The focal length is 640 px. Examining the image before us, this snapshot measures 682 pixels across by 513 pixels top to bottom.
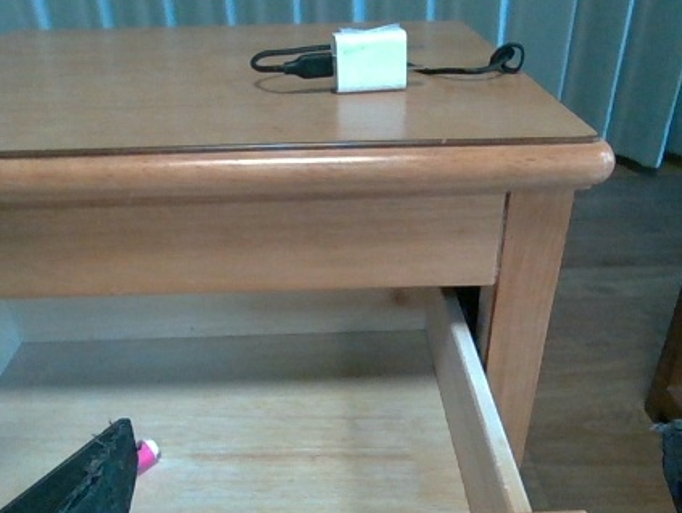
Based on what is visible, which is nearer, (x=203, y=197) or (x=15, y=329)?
(x=203, y=197)

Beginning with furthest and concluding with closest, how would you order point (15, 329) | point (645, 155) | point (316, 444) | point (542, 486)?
point (645, 155) → point (542, 486) → point (15, 329) → point (316, 444)

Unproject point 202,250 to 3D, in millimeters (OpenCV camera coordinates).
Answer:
(-79, -3, 367)

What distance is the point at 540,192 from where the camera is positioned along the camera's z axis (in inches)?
14.13

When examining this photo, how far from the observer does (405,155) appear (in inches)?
13.52

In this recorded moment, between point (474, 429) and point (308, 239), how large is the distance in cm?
14.1

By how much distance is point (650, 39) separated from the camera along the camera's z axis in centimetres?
147.5

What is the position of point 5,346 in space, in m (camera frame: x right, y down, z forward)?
(-0.262, 0.070, 0.494)

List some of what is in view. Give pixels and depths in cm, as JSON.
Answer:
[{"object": "white charger", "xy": [368, 58], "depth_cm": 43.1}, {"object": "nightstand", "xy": [545, 268], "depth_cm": 38.4}]

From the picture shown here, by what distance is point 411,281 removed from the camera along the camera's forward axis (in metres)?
0.384

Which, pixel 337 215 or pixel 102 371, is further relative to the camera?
pixel 102 371

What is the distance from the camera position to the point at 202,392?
1.540 feet

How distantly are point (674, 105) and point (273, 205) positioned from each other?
1.501 meters

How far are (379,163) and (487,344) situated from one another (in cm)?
14.6

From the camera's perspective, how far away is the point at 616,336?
102.0cm

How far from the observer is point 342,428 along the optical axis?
0.433 metres

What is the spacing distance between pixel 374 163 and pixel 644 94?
4.659 feet

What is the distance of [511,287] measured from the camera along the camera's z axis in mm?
388
